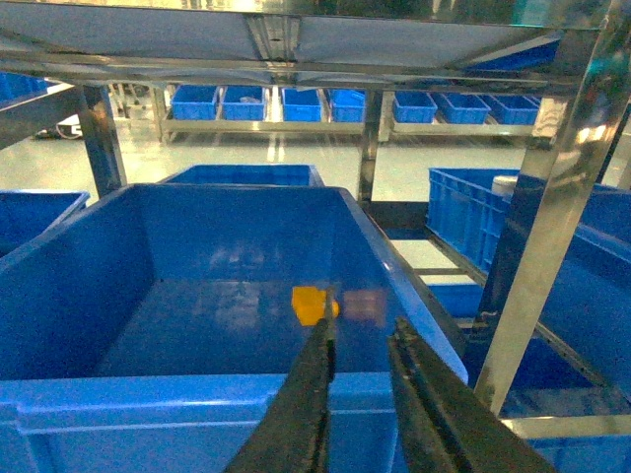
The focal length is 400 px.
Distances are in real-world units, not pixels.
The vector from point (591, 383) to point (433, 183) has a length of 67 centimetres.
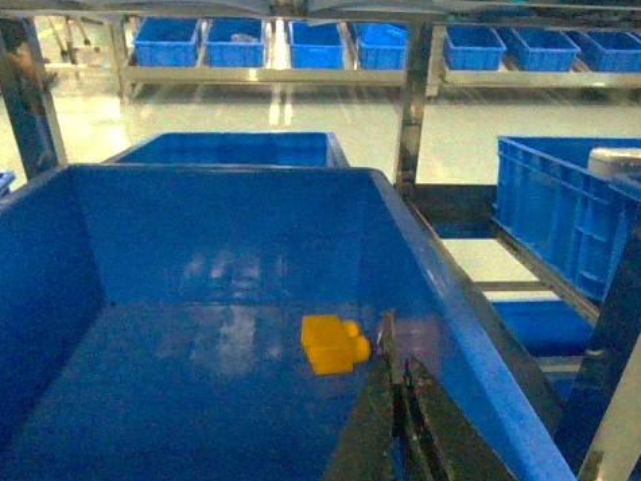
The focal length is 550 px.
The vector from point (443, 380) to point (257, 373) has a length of 27 centimetres.
